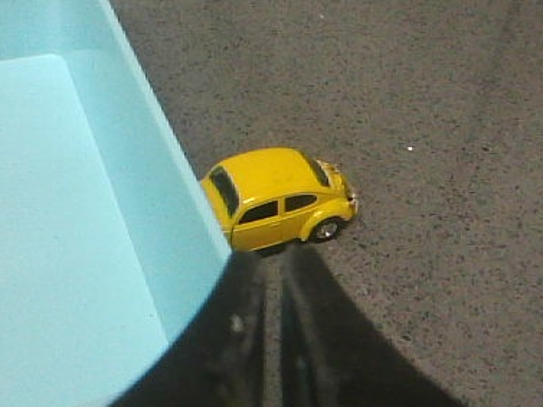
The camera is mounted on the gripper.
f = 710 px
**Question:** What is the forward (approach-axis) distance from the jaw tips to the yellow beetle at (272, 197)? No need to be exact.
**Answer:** Still 0.21 m.

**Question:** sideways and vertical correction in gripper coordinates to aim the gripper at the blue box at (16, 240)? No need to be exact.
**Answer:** It's 0.12 m left and 0.10 m down in the gripper's frame.

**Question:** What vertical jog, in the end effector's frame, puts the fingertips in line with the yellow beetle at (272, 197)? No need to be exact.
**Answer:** Go 0.08 m down.

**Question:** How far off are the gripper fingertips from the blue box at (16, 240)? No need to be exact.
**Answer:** Looks like 0.27 m.

